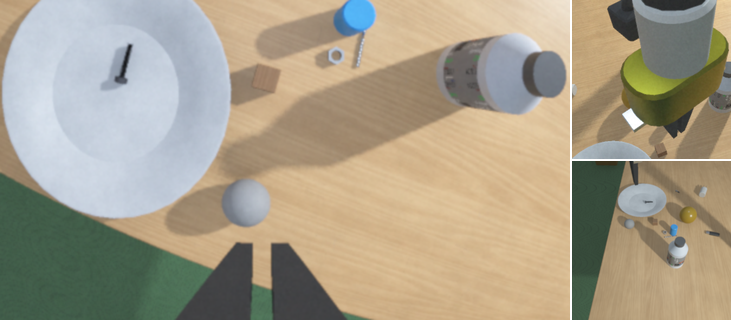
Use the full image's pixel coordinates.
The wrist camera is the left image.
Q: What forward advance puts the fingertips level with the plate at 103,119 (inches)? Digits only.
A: 7.8
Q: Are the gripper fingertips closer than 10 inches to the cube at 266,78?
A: Yes.
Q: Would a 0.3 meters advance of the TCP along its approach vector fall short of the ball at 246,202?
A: No.
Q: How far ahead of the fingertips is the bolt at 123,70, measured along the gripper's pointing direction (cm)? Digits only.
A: 19.2
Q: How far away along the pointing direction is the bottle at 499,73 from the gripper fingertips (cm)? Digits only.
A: 10.8
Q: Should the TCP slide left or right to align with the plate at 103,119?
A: left
